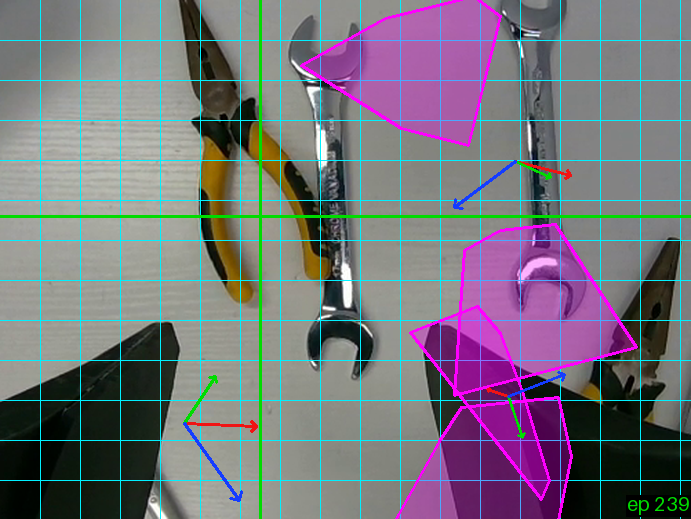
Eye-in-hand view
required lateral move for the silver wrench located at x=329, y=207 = Right
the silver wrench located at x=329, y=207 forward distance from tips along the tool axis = 117 mm
